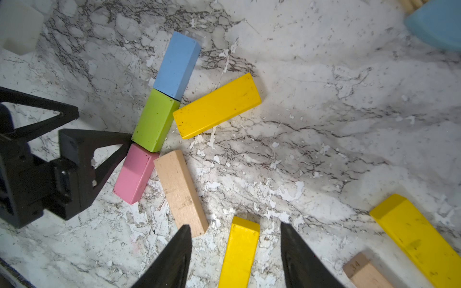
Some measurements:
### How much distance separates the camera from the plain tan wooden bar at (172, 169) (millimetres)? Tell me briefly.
The plain tan wooden bar at (172, 169) is at a depth of 177mm.

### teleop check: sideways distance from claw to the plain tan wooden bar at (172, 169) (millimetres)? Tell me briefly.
Measured left/right from the fingertips, the plain tan wooden bar at (172, 169) sits 67mm left.

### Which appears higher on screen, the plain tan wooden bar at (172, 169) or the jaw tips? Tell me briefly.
In the image, the plain tan wooden bar at (172, 169) appears higher than the jaw tips.

